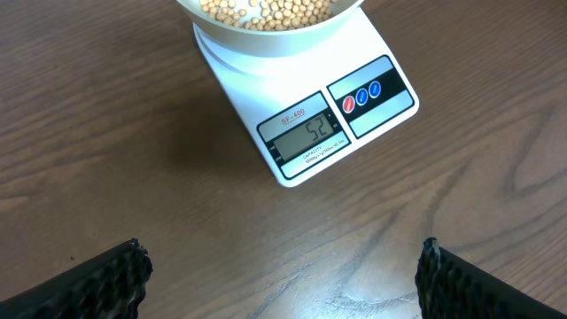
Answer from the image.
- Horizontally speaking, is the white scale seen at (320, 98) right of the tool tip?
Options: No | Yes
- Yes
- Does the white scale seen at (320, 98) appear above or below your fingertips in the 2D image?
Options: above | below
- above
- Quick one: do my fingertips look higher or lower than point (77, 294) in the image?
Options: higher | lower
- higher
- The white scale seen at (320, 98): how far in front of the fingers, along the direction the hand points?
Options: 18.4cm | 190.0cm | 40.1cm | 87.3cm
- 18.4cm
